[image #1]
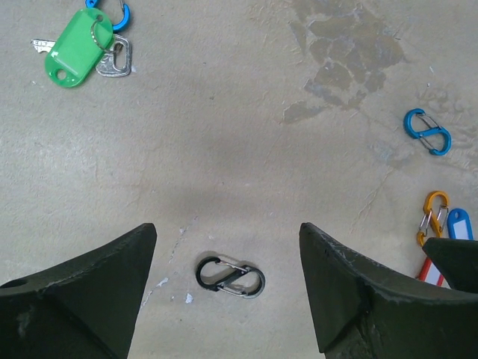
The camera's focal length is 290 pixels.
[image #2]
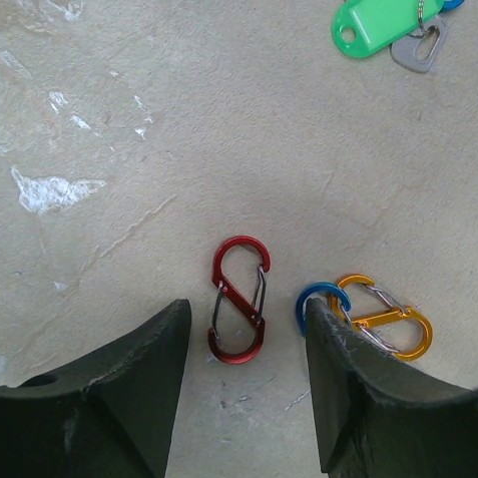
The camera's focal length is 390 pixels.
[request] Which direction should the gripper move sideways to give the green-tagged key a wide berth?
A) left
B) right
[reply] A) left
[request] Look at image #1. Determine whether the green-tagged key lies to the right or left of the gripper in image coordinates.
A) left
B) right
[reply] A) left
